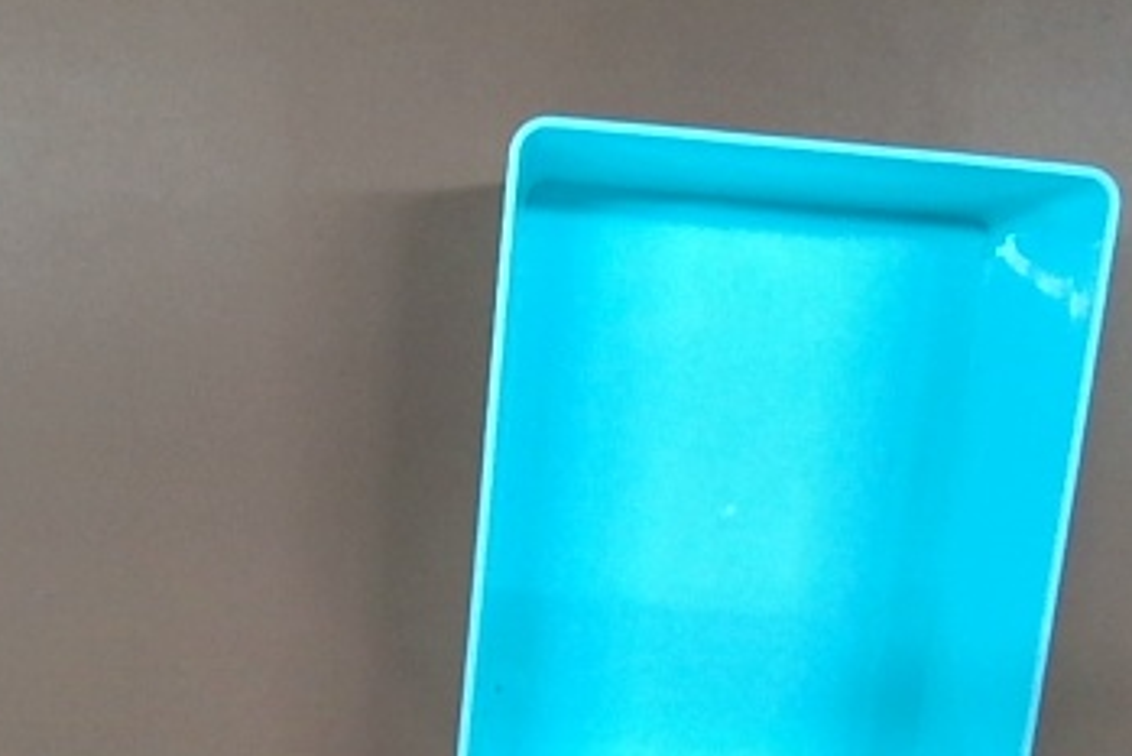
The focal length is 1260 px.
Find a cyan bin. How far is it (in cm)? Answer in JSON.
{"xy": [773, 527], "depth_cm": 61.3}
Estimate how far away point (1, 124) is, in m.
0.58
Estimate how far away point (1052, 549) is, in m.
0.52
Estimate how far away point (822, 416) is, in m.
0.60
